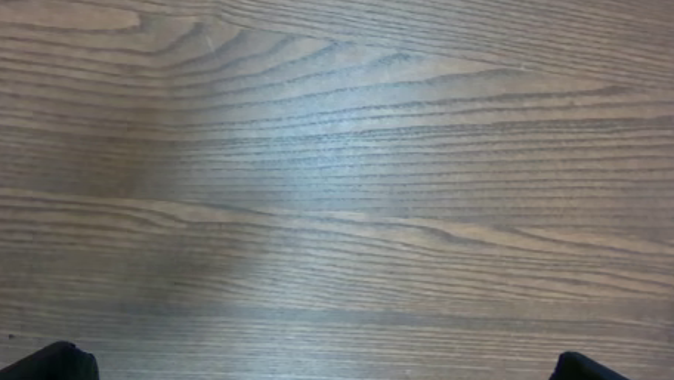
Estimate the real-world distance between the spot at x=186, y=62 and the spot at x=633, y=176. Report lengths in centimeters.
approximately 36 cm
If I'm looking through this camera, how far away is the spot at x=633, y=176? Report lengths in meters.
approximately 0.40 m
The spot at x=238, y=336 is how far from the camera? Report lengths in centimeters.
approximately 34 cm
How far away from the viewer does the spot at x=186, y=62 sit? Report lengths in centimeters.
approximately 32 cm
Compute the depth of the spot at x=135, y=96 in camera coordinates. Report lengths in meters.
approximately 0.31 m
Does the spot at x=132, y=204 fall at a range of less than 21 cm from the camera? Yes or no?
no
